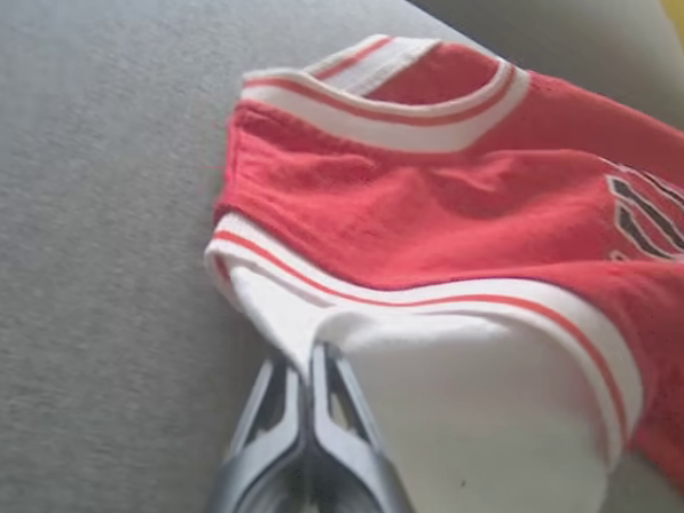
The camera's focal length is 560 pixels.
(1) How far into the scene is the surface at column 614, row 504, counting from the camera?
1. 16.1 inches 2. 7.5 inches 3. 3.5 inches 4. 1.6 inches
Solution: 2.
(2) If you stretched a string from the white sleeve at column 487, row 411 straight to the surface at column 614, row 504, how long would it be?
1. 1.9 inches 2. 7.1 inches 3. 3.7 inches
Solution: 3.
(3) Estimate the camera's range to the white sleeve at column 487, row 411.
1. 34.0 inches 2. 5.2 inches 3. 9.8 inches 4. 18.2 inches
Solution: 2.
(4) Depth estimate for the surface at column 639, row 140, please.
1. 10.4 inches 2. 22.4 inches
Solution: 1.
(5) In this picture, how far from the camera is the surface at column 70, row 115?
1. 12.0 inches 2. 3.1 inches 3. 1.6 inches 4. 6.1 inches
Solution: 4.
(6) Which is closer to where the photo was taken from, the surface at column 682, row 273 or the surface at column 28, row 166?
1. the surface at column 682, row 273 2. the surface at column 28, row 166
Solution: 2.
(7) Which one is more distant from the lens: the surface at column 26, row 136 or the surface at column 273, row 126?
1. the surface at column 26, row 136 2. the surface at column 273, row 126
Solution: 2.
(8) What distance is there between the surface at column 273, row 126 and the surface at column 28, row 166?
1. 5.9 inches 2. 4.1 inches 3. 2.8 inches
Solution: 3.
